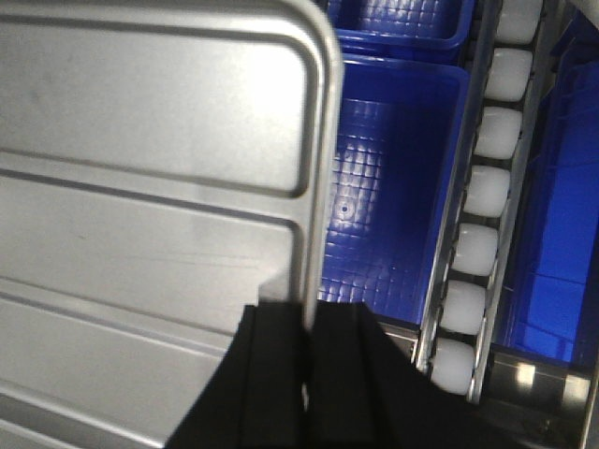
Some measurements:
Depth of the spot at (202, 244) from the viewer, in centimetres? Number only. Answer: 14.0
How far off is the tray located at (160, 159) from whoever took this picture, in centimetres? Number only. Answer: 13.8
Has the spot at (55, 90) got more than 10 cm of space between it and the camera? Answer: yes
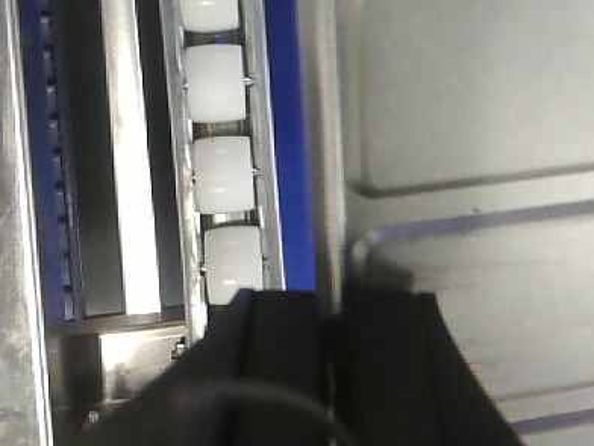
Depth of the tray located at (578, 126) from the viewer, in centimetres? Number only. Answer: 13.0
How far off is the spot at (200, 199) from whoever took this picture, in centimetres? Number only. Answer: 28.6
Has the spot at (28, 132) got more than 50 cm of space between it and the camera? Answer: no
